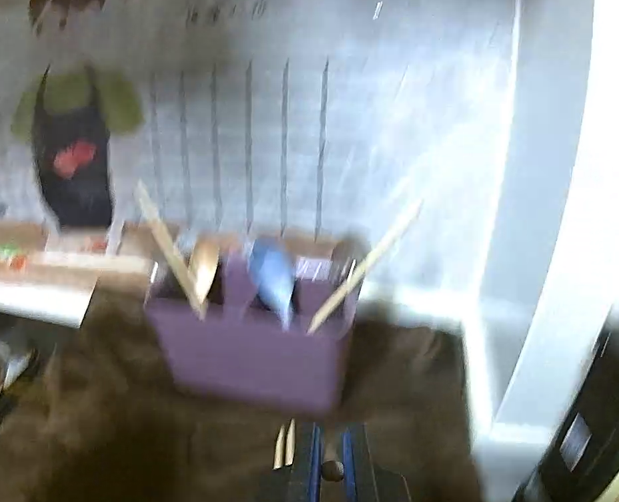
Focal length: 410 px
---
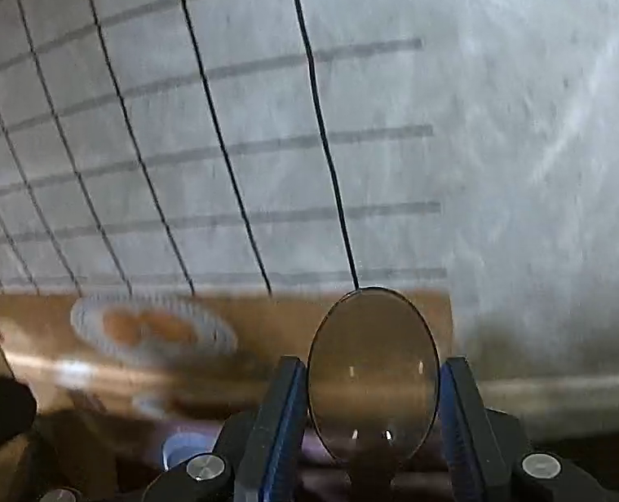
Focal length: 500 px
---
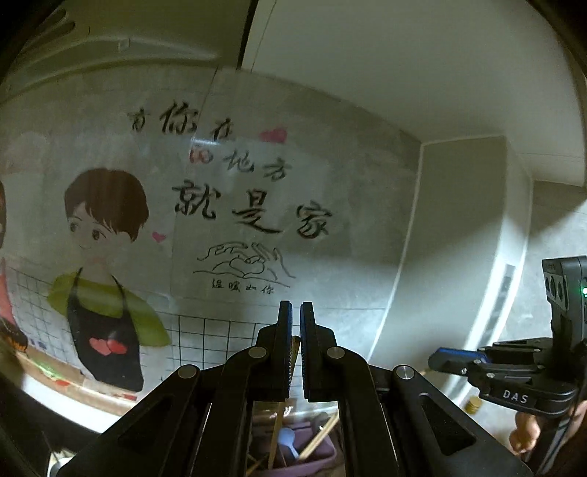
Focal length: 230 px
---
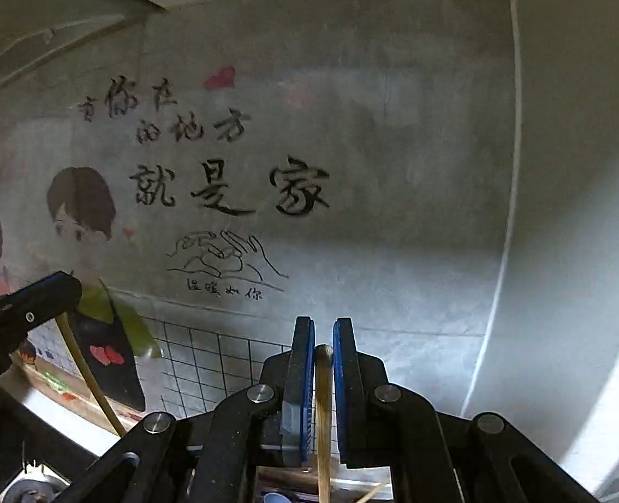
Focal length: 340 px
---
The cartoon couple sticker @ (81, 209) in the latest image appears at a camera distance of 0.387 m.
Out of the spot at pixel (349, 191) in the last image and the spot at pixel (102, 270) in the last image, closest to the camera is the spot at pixel (349, 191) in the last image.
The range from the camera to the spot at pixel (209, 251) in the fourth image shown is 0.356 m.
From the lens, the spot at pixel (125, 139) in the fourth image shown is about 0.340 m away.
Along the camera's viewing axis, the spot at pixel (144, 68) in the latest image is 0.309 m out.
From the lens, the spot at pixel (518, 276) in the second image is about 0.188 m away.
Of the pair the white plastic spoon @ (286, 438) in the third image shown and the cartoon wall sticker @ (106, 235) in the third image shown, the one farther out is the white plastic spoon.
